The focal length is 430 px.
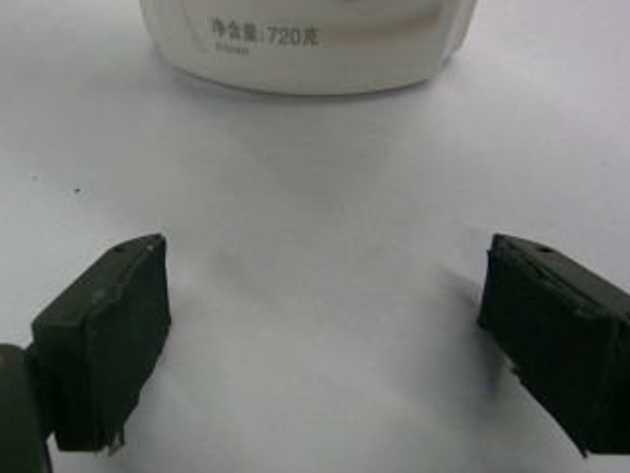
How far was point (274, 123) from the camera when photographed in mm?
131

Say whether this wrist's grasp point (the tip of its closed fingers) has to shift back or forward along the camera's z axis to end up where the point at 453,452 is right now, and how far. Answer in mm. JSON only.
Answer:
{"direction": "back", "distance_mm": 21}

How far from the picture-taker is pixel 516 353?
3.19 inches

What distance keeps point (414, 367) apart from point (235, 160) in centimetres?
7.4

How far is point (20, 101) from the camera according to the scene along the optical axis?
13.1 centimetres

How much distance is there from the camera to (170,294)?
0.341 ft

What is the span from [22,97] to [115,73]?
30 millimetres

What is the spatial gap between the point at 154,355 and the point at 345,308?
0.045 metres

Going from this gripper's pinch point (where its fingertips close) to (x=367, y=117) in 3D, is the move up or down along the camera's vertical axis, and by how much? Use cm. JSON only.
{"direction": "up", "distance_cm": 4.3}

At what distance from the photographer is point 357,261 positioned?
4.36 inches

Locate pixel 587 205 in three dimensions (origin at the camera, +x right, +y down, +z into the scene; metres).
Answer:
(0.075, -0.008, 0.122)

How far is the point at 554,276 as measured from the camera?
0.074m

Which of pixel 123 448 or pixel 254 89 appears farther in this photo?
pixel 254 89

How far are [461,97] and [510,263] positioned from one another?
76 millimetres

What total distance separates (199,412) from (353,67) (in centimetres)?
9.9

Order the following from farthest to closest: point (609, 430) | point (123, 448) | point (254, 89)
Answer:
point (254, 89)
point (123, 448)
point (609, 430)

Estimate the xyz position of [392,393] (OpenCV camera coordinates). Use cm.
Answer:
(1.7, 3.5, 9.6)

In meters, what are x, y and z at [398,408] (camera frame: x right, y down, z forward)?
(0.018, 0.038, 0.095)

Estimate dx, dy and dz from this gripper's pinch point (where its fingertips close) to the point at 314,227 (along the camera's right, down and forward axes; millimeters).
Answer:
(-2, -9, 2)

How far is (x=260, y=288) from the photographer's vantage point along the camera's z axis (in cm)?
10.6

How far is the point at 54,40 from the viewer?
144 millimetres

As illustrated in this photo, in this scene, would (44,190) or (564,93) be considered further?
(564,93)

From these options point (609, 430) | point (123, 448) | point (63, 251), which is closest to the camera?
point (609, 430)

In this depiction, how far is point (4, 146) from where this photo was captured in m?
0.122

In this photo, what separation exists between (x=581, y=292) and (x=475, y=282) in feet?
0.135

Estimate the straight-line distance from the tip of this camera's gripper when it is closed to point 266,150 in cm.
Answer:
3.8
